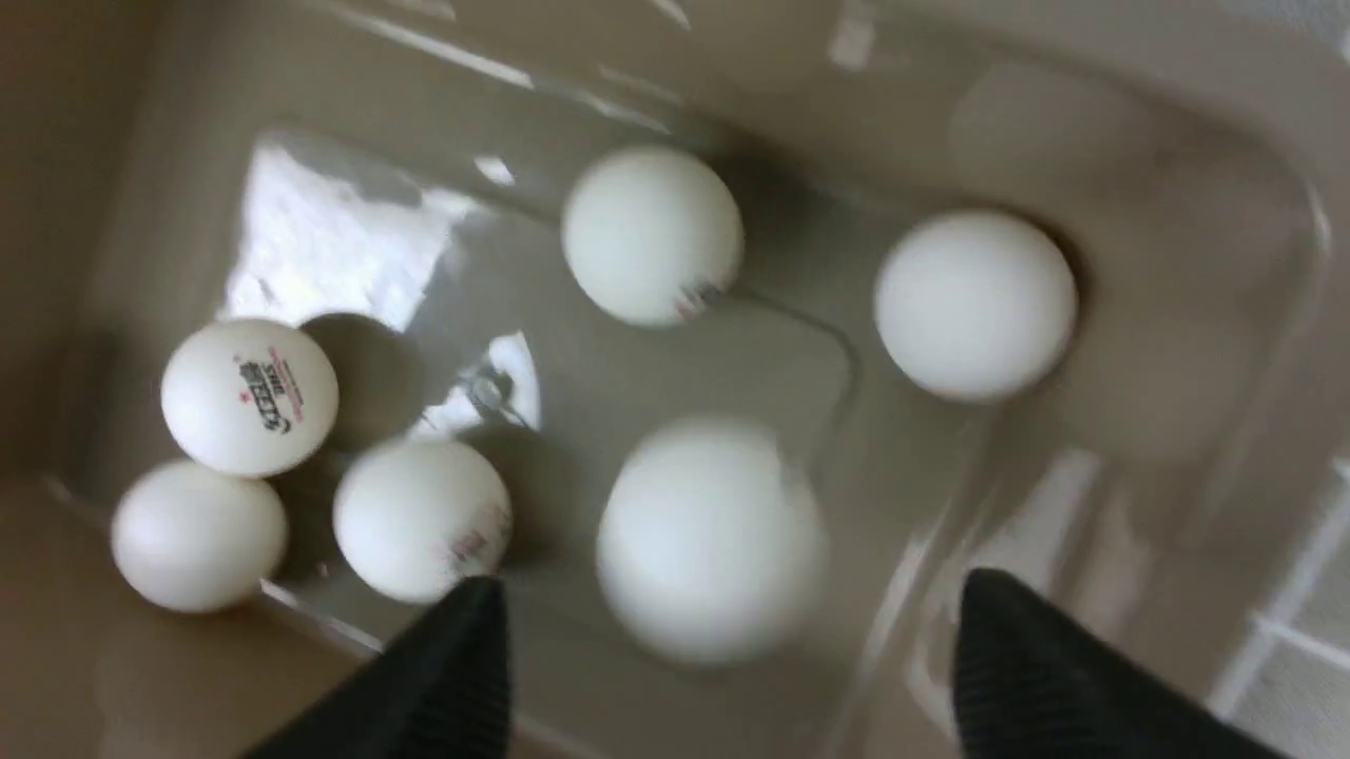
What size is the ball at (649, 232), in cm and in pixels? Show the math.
Real size: about 3.8 cm
Endpoints: (590, 168), (710, 298)
Size in the image = sqrt((710 - 590)^2 + (298 - 168)^2) = 177 px
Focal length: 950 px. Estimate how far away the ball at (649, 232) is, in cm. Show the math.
Depth = focal length * real size / size in the image = 950 * 3.8 / 177 = 20.4 cm
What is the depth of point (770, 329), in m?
0.24
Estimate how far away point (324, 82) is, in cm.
26.5
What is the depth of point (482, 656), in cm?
10.6
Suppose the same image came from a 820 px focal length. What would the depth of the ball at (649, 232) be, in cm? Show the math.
Depth = focal length * real size / size in the image = 820 * 3.8 / 177 = 17.6 cm
